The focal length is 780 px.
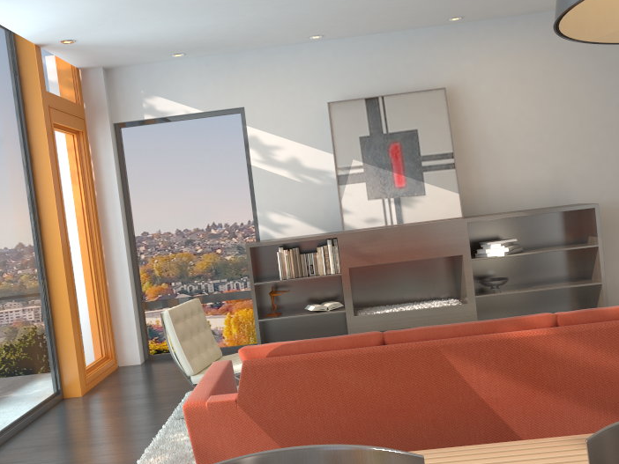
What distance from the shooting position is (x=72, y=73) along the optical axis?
7.96 metres

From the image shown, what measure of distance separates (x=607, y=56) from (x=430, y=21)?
6.16 feet

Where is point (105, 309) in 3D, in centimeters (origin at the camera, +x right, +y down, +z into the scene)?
(-212, 81, 803)

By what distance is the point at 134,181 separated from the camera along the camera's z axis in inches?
329

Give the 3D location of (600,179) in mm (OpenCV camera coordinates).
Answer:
(3000, -542, 8193)

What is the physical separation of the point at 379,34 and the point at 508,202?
2190 mm

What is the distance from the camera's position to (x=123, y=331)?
8.20 meters

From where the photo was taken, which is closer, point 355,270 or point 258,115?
point 355,270

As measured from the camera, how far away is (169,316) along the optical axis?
5550 mm

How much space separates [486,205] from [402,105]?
137 cm

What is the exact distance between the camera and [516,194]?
822 centimetres

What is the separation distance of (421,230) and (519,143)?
1555 millimetres

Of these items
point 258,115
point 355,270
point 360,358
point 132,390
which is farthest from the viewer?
point 258,115

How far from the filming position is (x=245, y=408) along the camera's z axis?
3.46 metres

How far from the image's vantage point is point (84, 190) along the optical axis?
26.1ft

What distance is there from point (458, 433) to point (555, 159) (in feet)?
17.4

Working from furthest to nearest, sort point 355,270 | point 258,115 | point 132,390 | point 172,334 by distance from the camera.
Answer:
point 258,115, point 355,270, point 132,390, point 172,334

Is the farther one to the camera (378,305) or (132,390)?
(378,305)

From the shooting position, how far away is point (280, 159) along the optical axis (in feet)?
27.0

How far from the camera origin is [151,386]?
22.9ft

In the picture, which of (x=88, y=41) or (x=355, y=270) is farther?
(x=355, y=270)

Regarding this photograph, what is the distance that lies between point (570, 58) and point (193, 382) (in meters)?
5.22

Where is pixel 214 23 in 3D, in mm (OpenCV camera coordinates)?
(-833, -1831, 6888)
